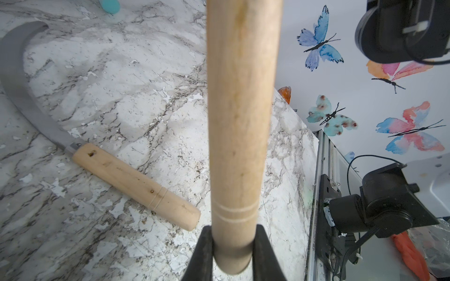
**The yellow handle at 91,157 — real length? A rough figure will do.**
About 13 cm.

